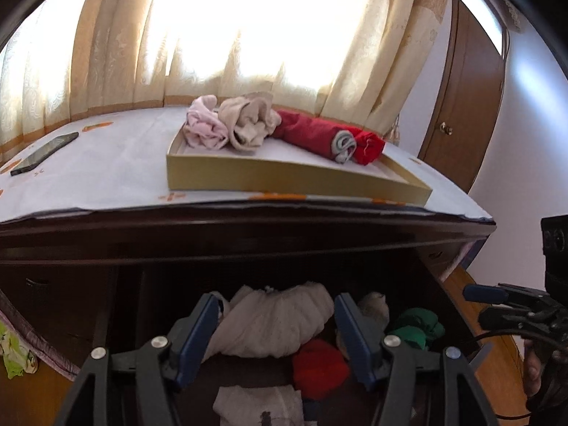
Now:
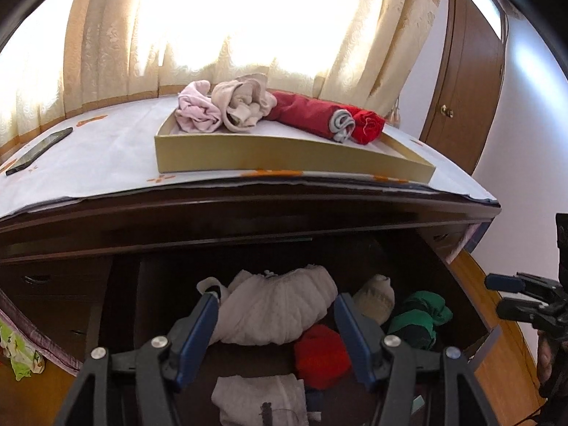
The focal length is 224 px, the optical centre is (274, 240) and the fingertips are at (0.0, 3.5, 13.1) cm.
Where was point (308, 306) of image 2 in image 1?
[307, 321]
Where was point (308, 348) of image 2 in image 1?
[305, 361]
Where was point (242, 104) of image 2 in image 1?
[249, 124]
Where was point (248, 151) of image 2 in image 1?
[255, 174]
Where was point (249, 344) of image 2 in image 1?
[249, 356]
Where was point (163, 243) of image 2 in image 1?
[170, 258]
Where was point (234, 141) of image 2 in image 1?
[243, 164]
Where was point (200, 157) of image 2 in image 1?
[210, 177]
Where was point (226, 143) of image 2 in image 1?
[235, 165]
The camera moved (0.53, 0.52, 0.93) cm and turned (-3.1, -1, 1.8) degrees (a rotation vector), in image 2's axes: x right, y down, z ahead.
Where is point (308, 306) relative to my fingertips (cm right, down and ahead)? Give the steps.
Same point in image 1: (307, 321)
Lens distortion: small
Without the rotation = (307, 321) rotated by (3.1, 1, -1.8) degrees = (313, 307)
Parallax in x = 313 − 308 = 5 px, too small to triangulate
Estimated depth ≈ 19.1 cm
Right of the camera ≈ 3.0 cm
Down from the camera ≈ 5.9 cm
From the fingertips = (right, down, depth) − fingertips = (3.0, 5.9, 19.1) − (0.0, 3.5, 13.1) = (3.0, 2.4, 6.0) cm
Between the fingers? no
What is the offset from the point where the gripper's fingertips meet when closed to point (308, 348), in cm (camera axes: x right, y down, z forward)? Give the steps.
Same point in image 1: (305, 361)
Lens distortion: too large to triangulate
Estimated depth ≈ 17.9 cm
Right of the camera ≈ 2.9 cm
Down from the camera ≈ 9.6 cm
From the fingertips = (right, down, depth) − fingertips = (2.9, 9.6, 17.9) − (0.0, 3.5, 13.1) = (2.9, 6.1, 4.8) cm
Between the fingers? no
